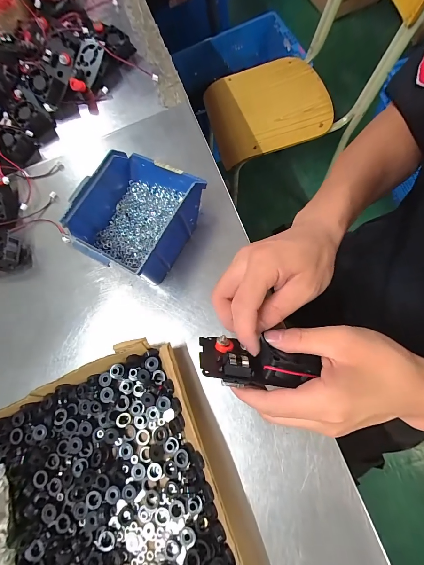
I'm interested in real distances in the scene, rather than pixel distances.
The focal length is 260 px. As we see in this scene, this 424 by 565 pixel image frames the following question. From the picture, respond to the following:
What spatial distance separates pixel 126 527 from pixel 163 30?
217.3cm

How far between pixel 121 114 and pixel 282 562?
0.600m

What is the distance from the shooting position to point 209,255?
0.331 metres

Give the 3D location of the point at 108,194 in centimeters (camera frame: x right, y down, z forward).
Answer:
(-13.3, -11.3, 33.7)

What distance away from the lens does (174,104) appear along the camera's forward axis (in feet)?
1.369

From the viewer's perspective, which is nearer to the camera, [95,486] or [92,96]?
[95,486]

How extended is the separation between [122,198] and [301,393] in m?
0.317

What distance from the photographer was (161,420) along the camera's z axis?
27.1 centimetres

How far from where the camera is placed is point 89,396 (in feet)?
0.912

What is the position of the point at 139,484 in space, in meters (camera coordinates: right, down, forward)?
(-0.071, 0.198, 0.257)

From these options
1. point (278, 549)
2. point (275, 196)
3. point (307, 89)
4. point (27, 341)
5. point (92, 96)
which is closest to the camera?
point (278, 549)

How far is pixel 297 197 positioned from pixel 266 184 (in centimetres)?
19.0

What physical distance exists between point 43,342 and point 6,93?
0.423 m

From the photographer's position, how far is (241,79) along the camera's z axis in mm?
888

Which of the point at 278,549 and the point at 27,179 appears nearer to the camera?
the point at 278,549

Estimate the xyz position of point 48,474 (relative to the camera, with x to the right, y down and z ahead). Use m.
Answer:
(-0.165, 0.194, 0.265)

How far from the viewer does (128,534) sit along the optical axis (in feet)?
0.802

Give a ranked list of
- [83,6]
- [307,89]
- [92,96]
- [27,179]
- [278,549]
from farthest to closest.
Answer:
[307,89] → [83,6] → [92,96] → [27,179] → [278,549]

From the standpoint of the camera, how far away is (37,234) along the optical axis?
14.84 inches

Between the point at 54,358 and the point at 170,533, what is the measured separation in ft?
0.715

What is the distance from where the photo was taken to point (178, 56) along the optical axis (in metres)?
1.199

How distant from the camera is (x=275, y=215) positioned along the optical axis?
1.335 m

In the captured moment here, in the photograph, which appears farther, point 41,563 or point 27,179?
point 27,179
